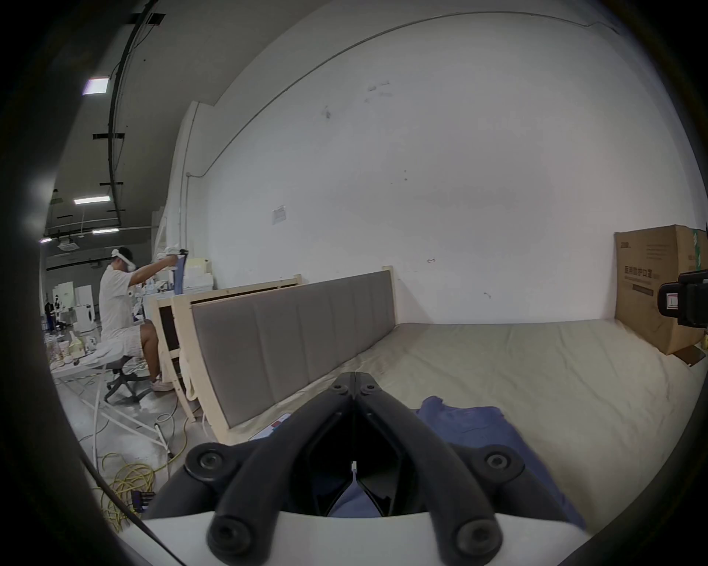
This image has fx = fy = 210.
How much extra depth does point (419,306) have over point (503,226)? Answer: 0.34 metres.
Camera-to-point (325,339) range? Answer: 0.76 metres.
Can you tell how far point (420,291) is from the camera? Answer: 1.28 metres.
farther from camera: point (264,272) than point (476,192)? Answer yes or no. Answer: Yes.
